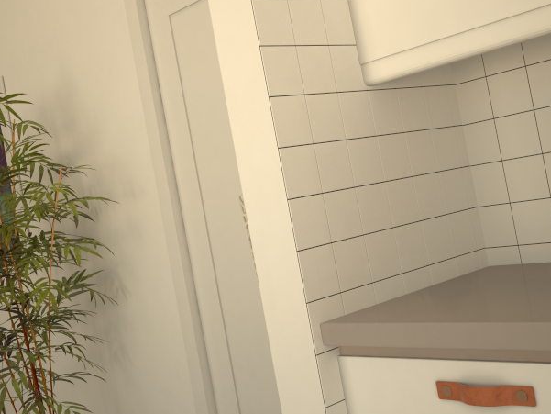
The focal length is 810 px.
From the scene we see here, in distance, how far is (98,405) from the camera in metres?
3.27

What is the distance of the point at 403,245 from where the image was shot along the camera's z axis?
172 centimetres

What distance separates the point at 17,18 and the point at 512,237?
2.33 m

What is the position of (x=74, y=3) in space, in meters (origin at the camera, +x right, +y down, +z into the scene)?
(-0.76, -0.77, 3.01)

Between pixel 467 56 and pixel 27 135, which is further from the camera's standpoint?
pixel 27 135

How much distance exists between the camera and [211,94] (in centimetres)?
259

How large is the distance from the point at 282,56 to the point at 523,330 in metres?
0.65

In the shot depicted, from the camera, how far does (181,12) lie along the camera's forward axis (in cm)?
263

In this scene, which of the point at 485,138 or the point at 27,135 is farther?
the point at 27,135

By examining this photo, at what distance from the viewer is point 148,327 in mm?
2946

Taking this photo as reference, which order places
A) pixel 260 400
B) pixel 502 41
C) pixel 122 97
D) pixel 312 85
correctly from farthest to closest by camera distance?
pixel 122 97 > pixel 260 400 > pixel 312 85 > pixel 502 41

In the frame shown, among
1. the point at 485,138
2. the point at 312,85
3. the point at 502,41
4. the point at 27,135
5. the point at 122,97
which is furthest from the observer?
the point at 27,135

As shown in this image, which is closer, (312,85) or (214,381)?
(312,85)

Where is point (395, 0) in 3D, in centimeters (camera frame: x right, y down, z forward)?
(23, -41, 161)

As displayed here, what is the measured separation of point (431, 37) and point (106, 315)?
6.50 ft

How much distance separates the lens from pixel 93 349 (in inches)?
128

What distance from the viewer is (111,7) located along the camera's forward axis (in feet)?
9.33

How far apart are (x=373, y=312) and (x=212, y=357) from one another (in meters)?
1.31

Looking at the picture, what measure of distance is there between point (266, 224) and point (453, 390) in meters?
0.45

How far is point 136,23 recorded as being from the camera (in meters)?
2.74

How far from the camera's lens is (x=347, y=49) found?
1.67 m

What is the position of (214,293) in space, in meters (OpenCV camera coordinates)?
(-0.20, 0.29, 2.70)

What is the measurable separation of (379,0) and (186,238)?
4.40ft
